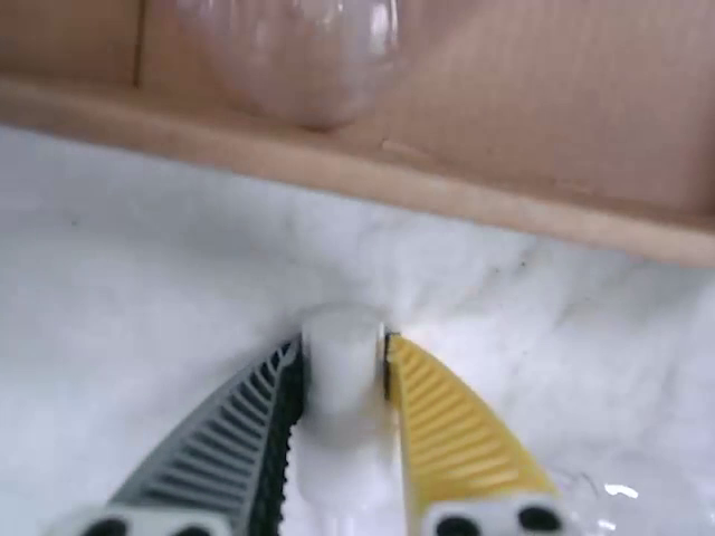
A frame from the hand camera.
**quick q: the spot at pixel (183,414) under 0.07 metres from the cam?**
No.

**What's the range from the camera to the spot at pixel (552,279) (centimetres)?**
12.3 centimetres.

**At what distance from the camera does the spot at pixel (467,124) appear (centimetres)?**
11.4 centimetres.

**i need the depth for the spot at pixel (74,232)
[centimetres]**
11.3 centimetres.

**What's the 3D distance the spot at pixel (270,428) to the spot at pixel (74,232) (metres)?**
0.063 metres.

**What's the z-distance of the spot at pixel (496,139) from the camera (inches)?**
4.5 inches.

